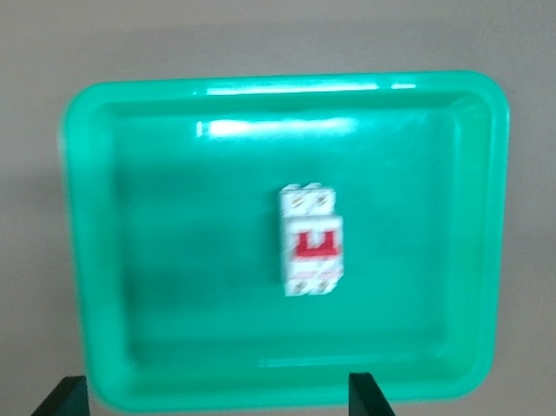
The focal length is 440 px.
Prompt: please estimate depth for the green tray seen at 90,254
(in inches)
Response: The green tray seen at 90,254 sits about 13.4in away.

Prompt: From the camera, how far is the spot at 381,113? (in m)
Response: 0.362m, roughly.

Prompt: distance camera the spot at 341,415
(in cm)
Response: Approximately 39.9cm.

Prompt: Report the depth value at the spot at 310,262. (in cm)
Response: 31.7cm, roughly.

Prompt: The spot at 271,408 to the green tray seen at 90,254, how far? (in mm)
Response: Roughly 209mm in a straight line.

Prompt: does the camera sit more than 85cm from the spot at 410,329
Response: nope

